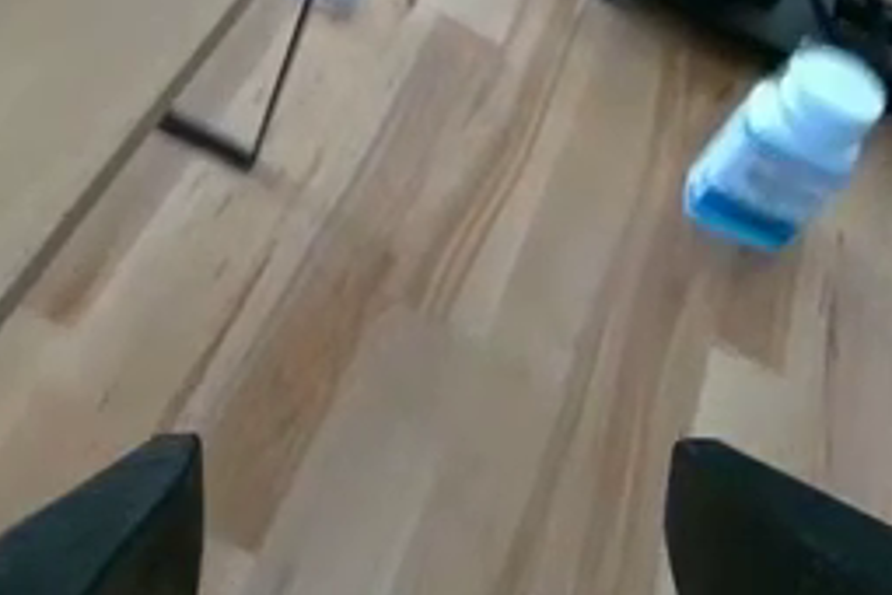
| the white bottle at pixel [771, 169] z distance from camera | 18.7 in |
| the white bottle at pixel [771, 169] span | 3.6 in |
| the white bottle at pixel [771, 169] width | 2.1 in |
